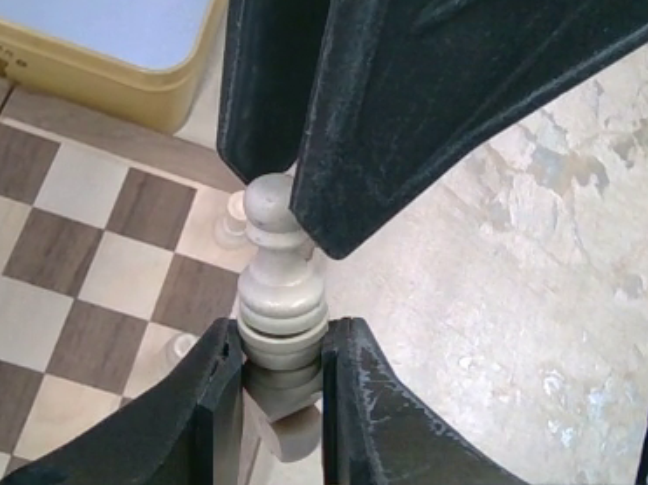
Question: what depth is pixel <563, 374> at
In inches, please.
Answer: 14.4 inches

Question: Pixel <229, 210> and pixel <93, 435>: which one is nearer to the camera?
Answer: Pixel <93, 435>

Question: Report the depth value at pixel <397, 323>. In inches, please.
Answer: 13.9 inches

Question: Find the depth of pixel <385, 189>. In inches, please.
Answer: 4.4 inches

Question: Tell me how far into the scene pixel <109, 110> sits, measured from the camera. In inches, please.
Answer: 13.0 inches

